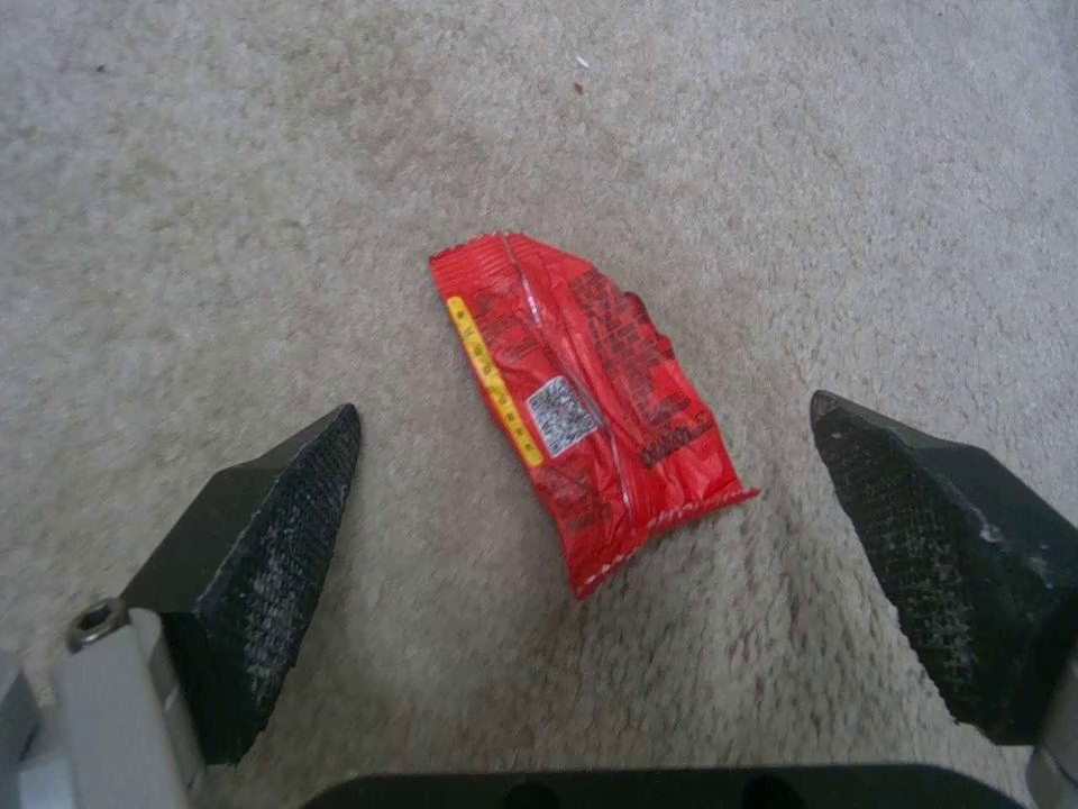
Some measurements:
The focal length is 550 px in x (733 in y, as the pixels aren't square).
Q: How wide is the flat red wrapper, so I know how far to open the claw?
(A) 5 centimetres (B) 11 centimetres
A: A
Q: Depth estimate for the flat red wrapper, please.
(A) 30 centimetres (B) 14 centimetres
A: B
